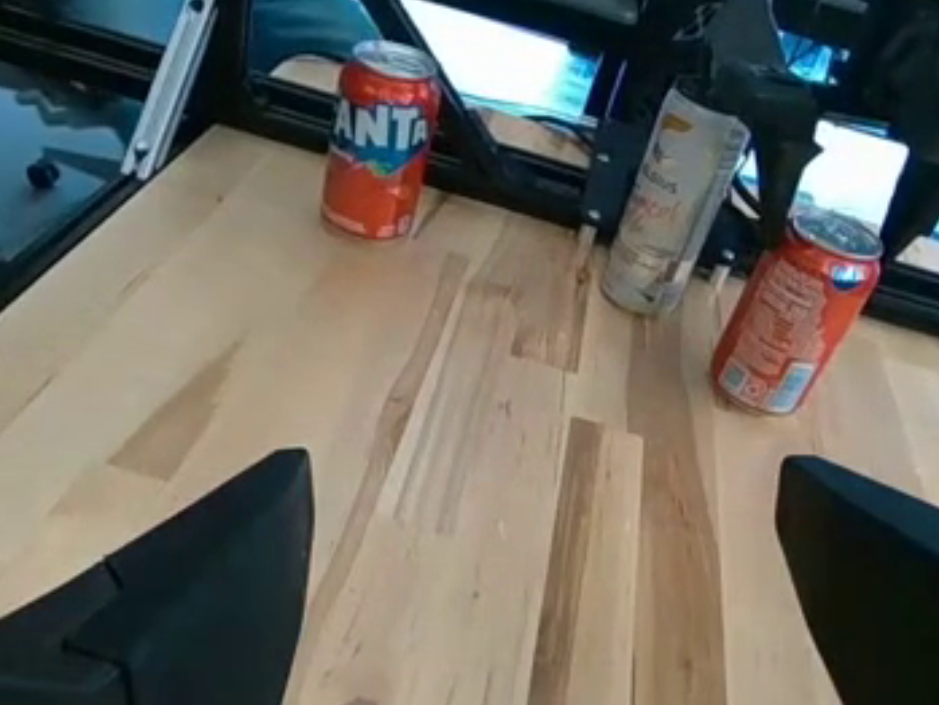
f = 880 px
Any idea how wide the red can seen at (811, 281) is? Side to side, the width of the red can seen at (811, 281) is about 62 mm.
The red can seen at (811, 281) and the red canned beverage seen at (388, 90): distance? A straight line from the red can seen at (811, 281) to the red canned beverage seen at (388, 90) would be 276 mm long.
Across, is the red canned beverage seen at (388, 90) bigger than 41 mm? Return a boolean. True
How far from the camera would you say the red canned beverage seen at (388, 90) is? The red canned beverage seen at (388, 90) lies at roughly 538 mm from the camera.
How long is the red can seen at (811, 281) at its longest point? End to end, the red can seen at (811, 281) spans about 129 mm.
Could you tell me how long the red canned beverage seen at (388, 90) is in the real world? In real life, the red canned beverage seen at (388, 90) is about 126 mm long.
